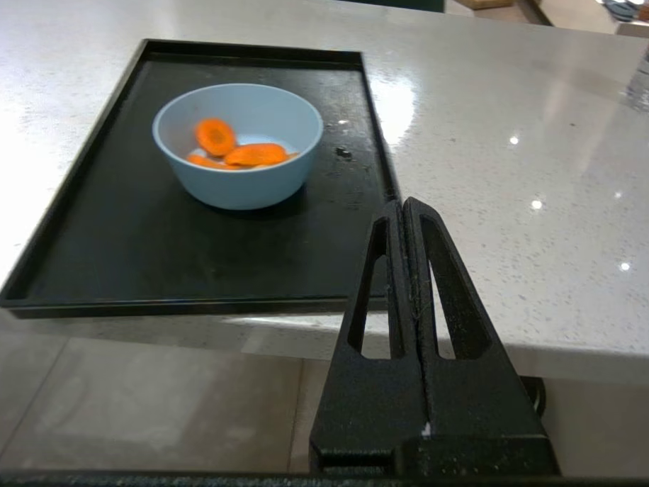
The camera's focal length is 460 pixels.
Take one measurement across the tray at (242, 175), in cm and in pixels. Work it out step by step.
True size ≈ 23.8 cm
Edges: (65, 179), (393, 172)
Apparent size = √((393 − 65)² + (179 − 172)²) = 328 px
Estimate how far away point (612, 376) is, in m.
0.307
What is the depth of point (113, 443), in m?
1.012
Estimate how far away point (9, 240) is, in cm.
28.7
